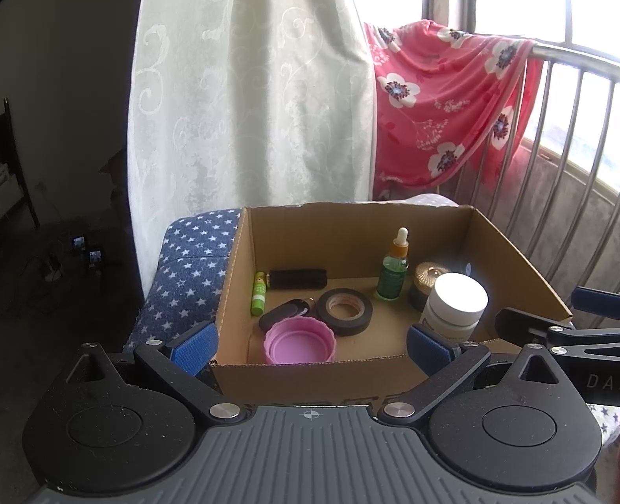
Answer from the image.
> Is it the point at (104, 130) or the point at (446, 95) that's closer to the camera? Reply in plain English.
The point at (446, 95) is closer to the camera.
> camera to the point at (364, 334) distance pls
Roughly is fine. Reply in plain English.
Estimated at 13 inches.
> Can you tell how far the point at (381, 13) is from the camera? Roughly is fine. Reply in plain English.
Close to 52 inches.
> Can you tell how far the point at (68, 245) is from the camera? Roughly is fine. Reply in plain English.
49 inches, roughly.
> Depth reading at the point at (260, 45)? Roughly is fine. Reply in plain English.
Depth: 28 inches.
